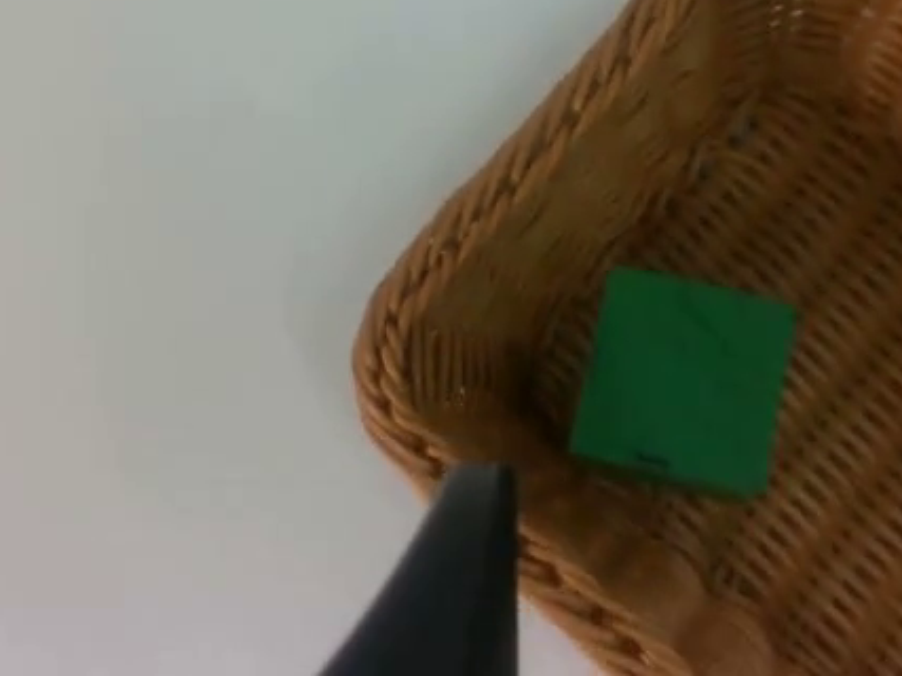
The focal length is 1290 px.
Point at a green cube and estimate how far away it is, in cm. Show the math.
Location: (681, 391)
Edge pixels: (665, 477), (708, 286)
Apparent size = √((708 − 665)² + (477 − 286)²) = 196 px
Physical size ≈ 4.9 cm
Depth = focal length × physical size ÷ apparent size = 1290 × 4.9 ÷ 196 = 32.3 cm
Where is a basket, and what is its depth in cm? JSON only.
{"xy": [822, 121], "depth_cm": 38.7}
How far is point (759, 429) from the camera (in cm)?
31.7
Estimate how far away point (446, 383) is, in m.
0.343
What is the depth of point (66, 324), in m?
0.406
